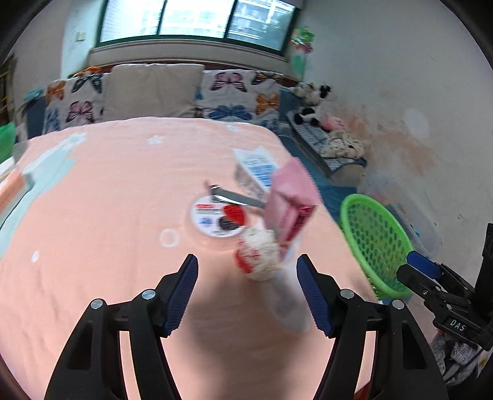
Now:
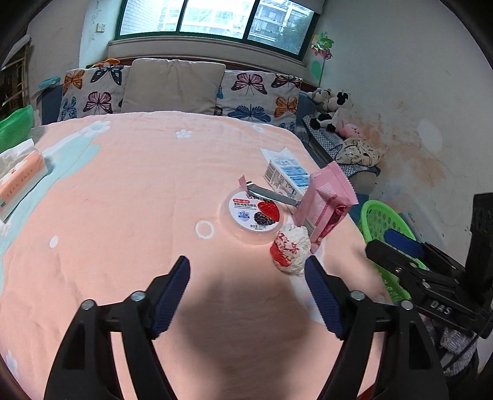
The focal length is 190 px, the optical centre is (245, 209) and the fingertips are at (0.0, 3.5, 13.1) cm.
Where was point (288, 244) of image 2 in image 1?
[250, 250]
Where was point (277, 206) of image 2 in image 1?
[244, 209]
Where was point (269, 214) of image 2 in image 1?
[234, 218]
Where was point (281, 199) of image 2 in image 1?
[247, 201]
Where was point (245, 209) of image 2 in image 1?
[209, 214]
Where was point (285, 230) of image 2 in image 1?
[247, 236]
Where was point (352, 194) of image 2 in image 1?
[314, 194]
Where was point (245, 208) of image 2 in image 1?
[208, 213]
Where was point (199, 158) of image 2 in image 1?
[169, 164]
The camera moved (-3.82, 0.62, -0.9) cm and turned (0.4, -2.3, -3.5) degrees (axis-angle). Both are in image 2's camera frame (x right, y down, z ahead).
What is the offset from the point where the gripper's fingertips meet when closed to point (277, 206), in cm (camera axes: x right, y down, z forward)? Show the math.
Same point in image 1: (244, 209)
Lens distortion: small
With the camera's turn undone = (244, 209) rotated by (-0.4, 2.3, 3.5) degrees = (252, 210)
Shift in x = 252 - 277 = -25 px
Pixels from centre = 252 - 245 = 7 px
Depth = (focal length * move right - pixels from centre * move ahead) / shift = (190 * (-3.82) - 7 * (-0.9)) / (-25) = (-725.8 - (-6.3)) / (-25) = -719.5 / (-25) = 28.8 cm
Right of the camera = (x - centre x) * depth / focal length = (277 - 245) * 28.8 / 190 = 4.9 cm
Down from the camera = (y - centre y) * depth / focal length = (206 - 209) * 28.8 / 190 = -0.5 cm
From the fingertips = (right, down, depth) - fingertips = (4.9, -0.5, 28.8) - (0.0, 3.5, 13.1) = (4.9, -4.0, 15.7) cm
If I closed now, would that point be between the fingertips? no
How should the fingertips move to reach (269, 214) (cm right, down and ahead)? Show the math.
Same point in image 1: (234, 218)
Lens distortion: small
With the camera's turn undone = (234, 218) rotated by (-0.4, 2.3, 3.5) degrees = (241, 219)
Shift in x = 241 - 269 = -28 px
Pixels from centre = 241 - 245 = -4 px
Depth = (focal length * move right - pixels from centre * move ahead) / shift = (190 * (-3.82) - (-4) * (-0.9)) / (-28) = (-725.8 - 3.6) / (-28) = -729.4 / (-28) = 26.1 cm
Right of the camera = (x - centre x) * depth / focal length = (269 - 245) * 26.1 / 190 = 3.3 cm
Down from the camera = (y - centre y) * depth / focal length = (214 - 209) * 26.1 / 190 = 0.7 cm
From the fingertips = (right, down, depth) - fingertips = (3.3, 0.7, 26.1) - (0.0, 3.5, 13.1) = (3.3, -2.8, 13.0) cm
If I closed now, would that point be between the fingertips? no
